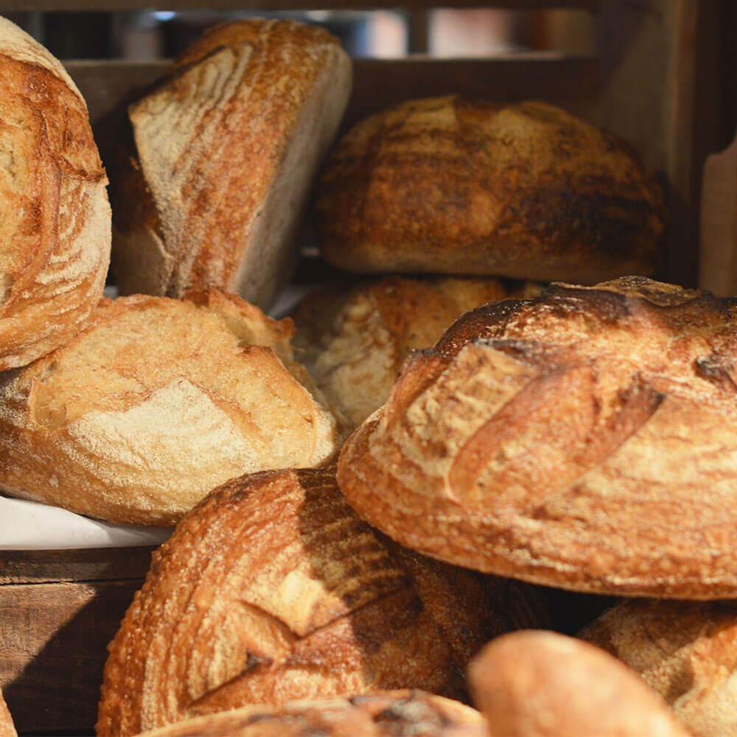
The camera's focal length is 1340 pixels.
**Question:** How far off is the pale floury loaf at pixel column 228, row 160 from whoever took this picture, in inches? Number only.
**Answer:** 34.3

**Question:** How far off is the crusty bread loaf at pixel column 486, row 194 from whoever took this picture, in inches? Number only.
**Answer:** 36.1

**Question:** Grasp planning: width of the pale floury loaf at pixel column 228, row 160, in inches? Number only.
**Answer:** 5.1

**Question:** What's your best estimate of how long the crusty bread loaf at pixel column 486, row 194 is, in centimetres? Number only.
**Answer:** 23.9

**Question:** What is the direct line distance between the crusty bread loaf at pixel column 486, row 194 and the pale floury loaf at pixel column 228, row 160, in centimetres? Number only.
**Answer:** 17.8

